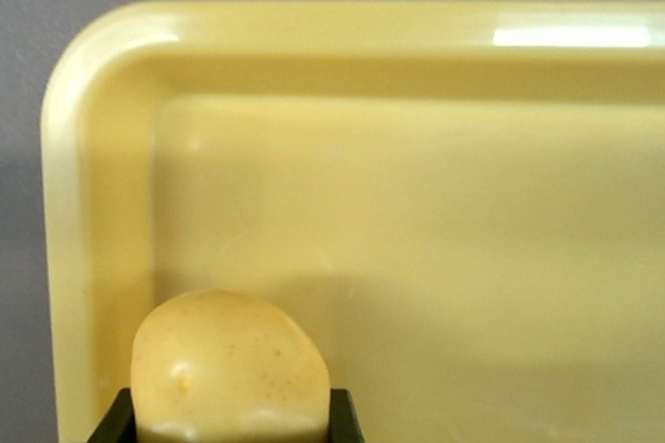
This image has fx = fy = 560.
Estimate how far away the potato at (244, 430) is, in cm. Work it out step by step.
True size ≈ 4.6 cm
Endpoints: (136, 430), (328, 430)
Size in the image = 328 − 136 = 192 px
Distance = focal length × true size ÷ size in the image = 560 × 4.6 ÷ 192 = 13.4 cm
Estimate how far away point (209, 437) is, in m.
0.123
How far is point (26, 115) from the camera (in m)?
0.199
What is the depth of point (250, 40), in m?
0.163
